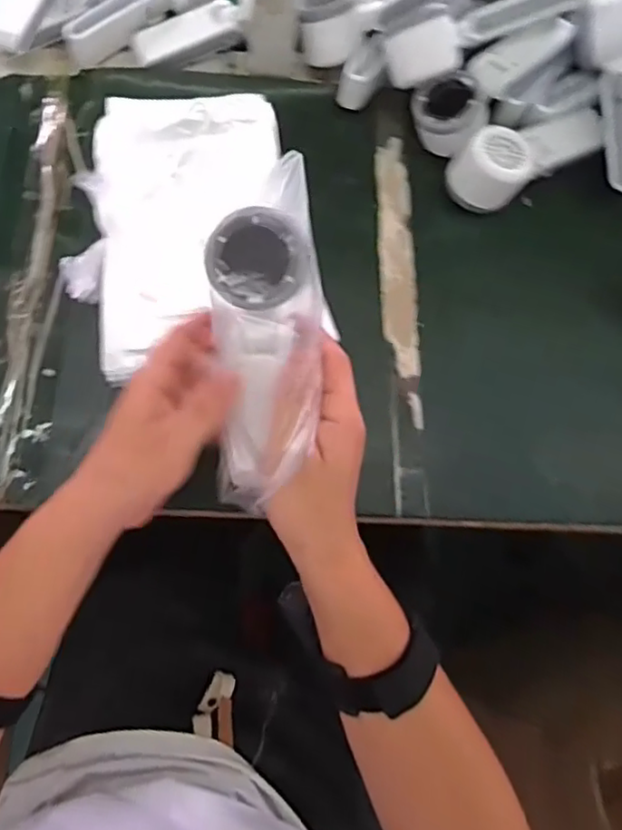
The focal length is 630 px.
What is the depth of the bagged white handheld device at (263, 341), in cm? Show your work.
Opposite edges: (240, 209), (261, 510)
True span ≈ 17.3 cm
Span in the image = √((261 − 240)² + (510 − 209)²) = 302 px
Distance = focal length × true span / span in the image = 630 × 17.3 / 302 = 36.1 cm
